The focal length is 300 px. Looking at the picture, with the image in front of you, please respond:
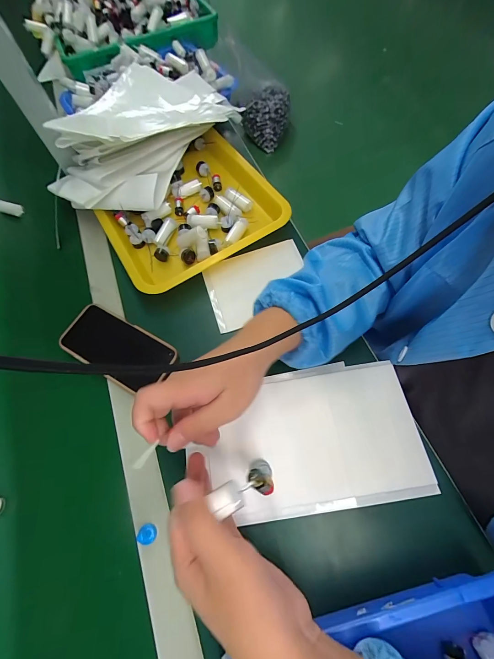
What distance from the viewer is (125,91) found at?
1.829 ft

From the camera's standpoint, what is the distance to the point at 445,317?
272 mm

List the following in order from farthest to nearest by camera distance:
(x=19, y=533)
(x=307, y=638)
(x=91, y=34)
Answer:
(x=91, y=34)
(x=19, y=533)
(x=307, y=638)

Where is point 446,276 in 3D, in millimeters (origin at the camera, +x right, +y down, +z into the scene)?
(181, -48, 274)

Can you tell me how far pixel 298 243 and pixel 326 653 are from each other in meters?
0.45

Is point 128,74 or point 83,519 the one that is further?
point 128,74

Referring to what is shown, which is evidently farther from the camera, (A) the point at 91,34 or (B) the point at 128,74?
(A) the point at 91,34

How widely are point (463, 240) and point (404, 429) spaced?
0.712 feet

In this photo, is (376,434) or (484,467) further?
(376,434)

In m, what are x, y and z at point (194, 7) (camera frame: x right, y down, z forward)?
(-0.131, -0.801, 0.750)

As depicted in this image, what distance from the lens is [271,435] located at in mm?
359

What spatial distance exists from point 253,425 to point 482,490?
22.9 cm

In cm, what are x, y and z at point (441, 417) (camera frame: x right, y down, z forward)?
(20.0, 9.0, 30.9)

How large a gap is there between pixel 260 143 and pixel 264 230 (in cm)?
159.1

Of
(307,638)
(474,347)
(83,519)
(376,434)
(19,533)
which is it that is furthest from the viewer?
(83,519)

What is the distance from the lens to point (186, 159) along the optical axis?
56.3 centimetres

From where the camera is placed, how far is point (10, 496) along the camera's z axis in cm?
40.1

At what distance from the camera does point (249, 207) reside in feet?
1.63

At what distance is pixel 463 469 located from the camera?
301mm

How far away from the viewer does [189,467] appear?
290 mm

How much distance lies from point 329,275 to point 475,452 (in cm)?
22.2

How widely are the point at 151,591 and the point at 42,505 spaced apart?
23.0cm

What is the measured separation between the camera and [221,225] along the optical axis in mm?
484
